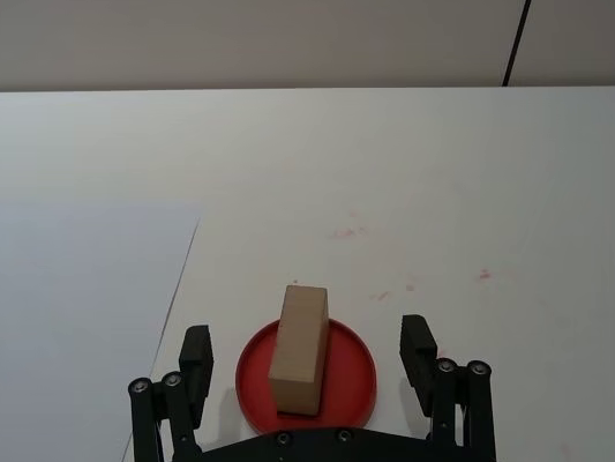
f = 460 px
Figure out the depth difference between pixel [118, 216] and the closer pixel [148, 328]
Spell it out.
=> Six centimetres.
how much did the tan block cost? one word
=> Unknown
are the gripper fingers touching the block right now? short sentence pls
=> No, the fingers are open on either side with a gap to the block.
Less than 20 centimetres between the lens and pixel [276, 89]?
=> No.
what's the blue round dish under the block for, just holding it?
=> The round dish is red, not blue, and the block is resting on it.
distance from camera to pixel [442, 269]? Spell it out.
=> Twenty-six centimetres.
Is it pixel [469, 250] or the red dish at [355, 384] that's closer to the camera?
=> The red dish at [355, 384].
